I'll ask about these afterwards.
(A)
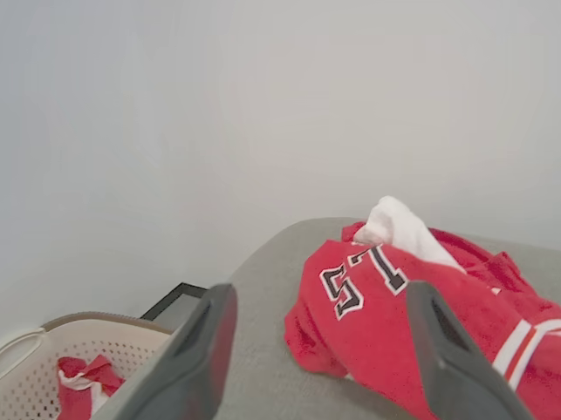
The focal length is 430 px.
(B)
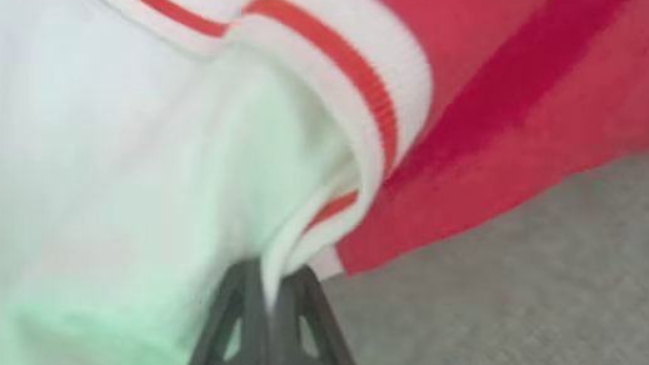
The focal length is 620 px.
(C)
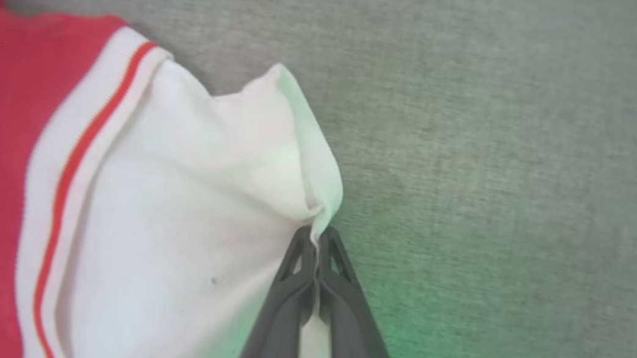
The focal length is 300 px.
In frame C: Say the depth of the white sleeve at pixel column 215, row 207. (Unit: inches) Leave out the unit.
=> 3.8
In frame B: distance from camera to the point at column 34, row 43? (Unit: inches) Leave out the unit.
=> 5.2
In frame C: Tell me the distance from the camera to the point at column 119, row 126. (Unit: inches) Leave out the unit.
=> 3.8
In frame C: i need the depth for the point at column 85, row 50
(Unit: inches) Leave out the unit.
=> 3.7
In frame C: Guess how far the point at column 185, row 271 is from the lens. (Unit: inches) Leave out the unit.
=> 3.7
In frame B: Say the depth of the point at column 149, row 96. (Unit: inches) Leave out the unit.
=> 5.1
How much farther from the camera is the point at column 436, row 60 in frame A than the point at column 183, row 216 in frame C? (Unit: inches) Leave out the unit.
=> 17.6
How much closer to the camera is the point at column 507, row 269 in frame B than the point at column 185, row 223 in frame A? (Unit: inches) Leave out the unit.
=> 28.9
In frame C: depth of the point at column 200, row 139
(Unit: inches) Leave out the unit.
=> 3.7
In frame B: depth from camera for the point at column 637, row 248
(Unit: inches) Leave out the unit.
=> 5.4
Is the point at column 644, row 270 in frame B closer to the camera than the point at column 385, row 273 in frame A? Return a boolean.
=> true
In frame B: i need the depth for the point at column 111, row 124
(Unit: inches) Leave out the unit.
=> 5.1
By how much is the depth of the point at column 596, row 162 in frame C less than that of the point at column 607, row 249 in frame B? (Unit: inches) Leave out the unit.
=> 1.1
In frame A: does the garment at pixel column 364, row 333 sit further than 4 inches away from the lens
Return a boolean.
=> true
